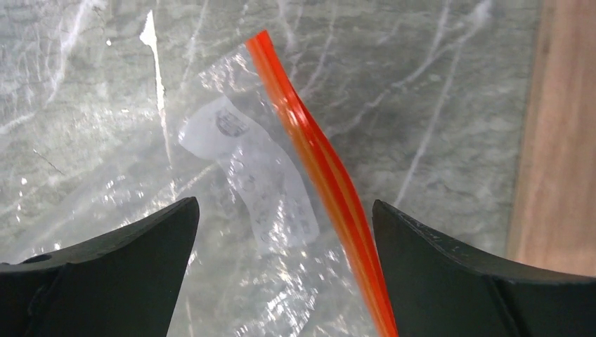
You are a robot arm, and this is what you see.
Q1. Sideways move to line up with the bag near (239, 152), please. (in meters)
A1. It's 0.037 m to the left.

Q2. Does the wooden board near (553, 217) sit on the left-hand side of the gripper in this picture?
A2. No

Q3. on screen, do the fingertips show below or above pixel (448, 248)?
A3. The fingertips appear above pixel (448, 248) in the picture.

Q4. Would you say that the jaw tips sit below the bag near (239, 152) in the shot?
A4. Yes.

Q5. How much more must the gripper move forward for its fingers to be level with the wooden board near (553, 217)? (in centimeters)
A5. Around 5.2 cm forward.

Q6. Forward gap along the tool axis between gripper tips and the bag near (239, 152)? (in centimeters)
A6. 7.0 cm in the pointing direction.

